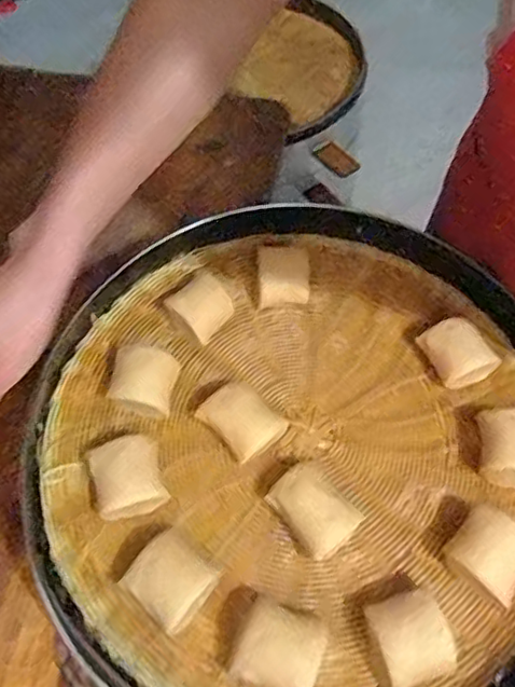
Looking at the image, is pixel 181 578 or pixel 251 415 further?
pixel 251 415

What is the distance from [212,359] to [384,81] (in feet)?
4.24

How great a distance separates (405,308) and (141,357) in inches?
10.30

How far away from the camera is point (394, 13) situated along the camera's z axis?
1581 mm

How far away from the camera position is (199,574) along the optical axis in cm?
48.0

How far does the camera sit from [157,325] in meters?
0.60

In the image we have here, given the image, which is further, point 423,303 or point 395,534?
point 423,303

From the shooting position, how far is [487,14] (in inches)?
64.03

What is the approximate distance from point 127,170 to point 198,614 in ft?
1.07

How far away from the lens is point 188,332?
601 mm

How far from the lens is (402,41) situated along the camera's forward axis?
5.267ft

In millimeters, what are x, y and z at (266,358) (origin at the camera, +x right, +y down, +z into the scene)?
(9, 13, 604)

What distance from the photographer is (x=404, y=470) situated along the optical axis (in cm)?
55.9

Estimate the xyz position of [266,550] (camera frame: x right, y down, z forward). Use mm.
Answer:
(7, 160, 520)

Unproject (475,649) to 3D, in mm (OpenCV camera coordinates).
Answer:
(159, 220, 491)

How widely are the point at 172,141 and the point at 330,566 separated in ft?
1.14

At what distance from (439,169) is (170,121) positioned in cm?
138.3

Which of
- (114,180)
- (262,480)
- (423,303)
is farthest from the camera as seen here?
(423,303)

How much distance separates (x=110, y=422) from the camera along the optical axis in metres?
0.56

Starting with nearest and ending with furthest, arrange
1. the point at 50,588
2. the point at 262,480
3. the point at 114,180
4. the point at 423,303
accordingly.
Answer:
the point at 114,180, the point at 50,588, the point at 262,480, the point at 423,303

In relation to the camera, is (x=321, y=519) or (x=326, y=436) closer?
(x=321, y=519)

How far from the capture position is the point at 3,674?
20.99 inches

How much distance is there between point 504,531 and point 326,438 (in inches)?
6.11
